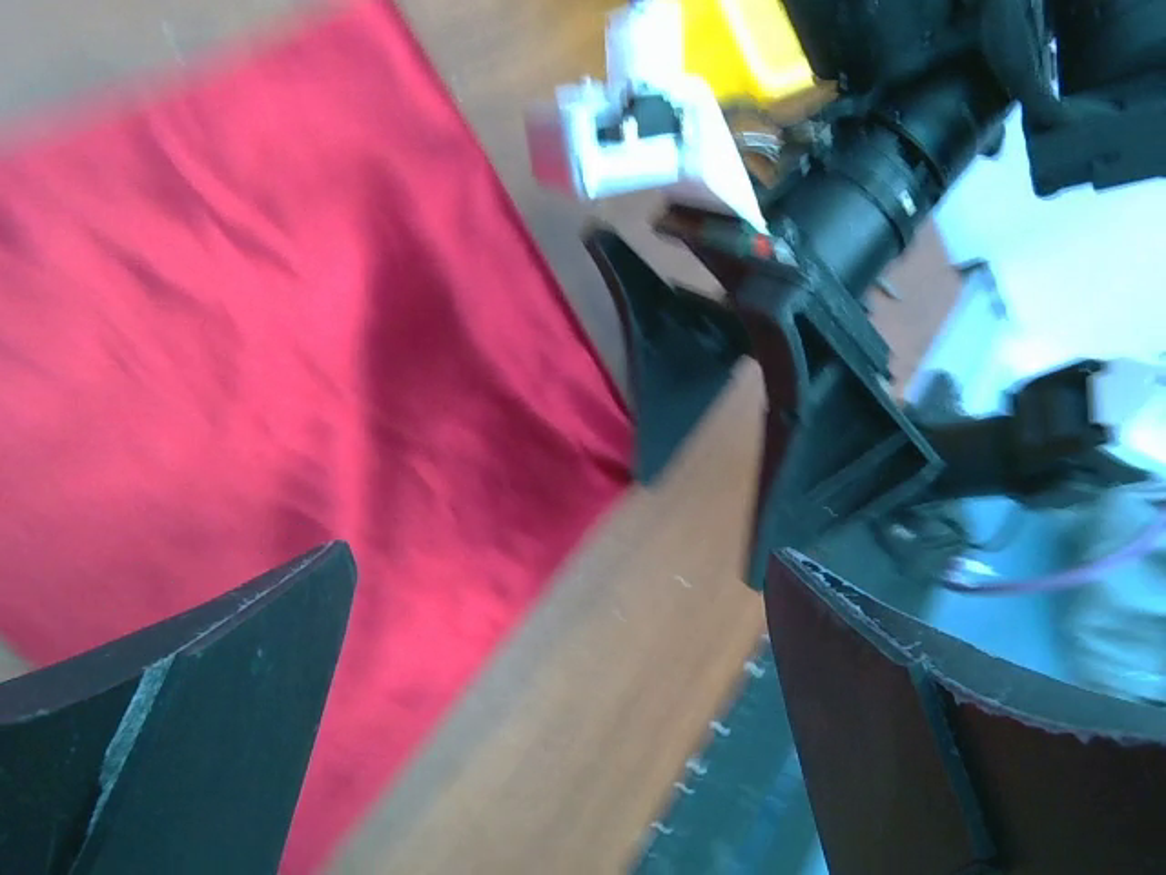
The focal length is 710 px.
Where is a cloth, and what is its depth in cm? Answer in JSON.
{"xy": [288, 332], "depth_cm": 26.3}
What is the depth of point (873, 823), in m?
0.092
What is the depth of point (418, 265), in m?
0.302
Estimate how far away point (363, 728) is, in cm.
25.8
